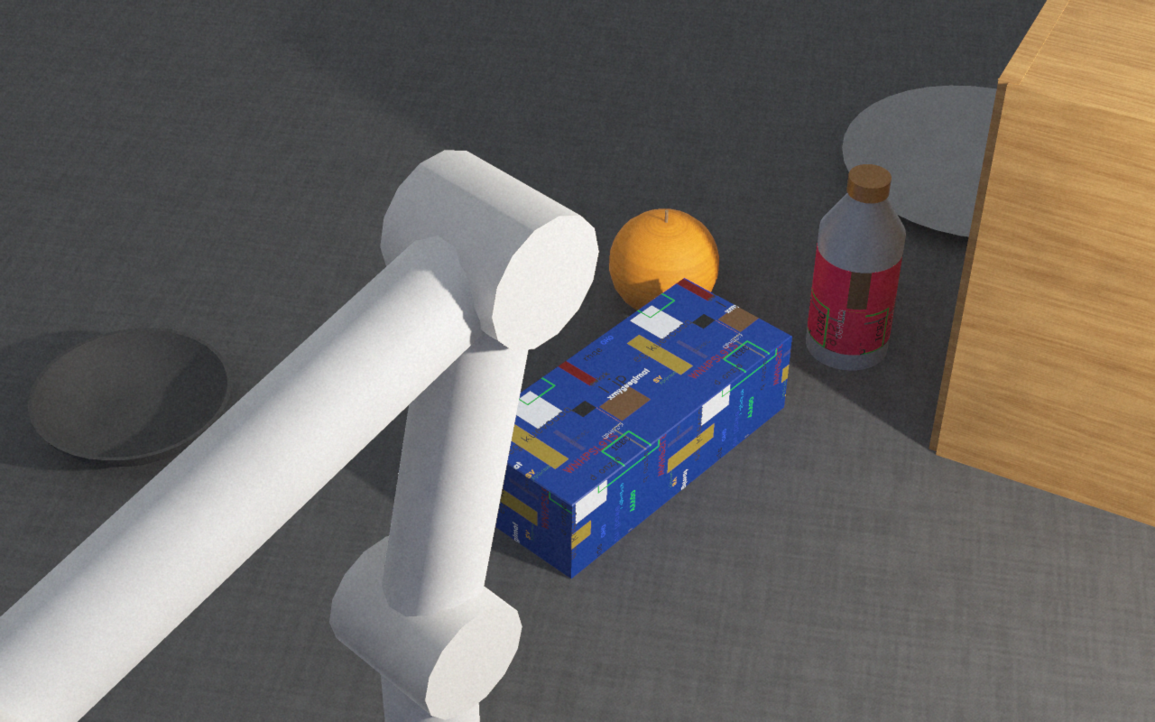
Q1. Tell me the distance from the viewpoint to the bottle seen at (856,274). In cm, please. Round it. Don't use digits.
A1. one hundred twenty-eight centimetres

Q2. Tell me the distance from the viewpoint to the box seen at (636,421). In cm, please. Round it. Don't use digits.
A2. one hundred nineteen centimetres

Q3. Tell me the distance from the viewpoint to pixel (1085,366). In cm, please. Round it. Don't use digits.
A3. one hundred seventeen centimetres

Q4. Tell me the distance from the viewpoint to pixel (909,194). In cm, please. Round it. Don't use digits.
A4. one hundred fifty centimetres

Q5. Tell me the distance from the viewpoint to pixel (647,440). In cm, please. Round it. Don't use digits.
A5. one hundred eighteen centimetres

